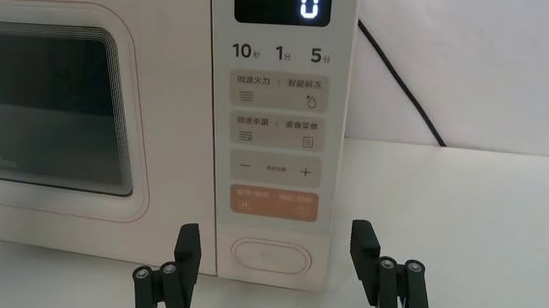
Between the control panel and the button, the greater distance from the camera belongs to the button.
Measured end to end, the button is approximately 5.6cm.
Along its longest axis, the orange key measures 5.8cm.
From the viewpoint of this photo, the orange key is 24.9cm away.
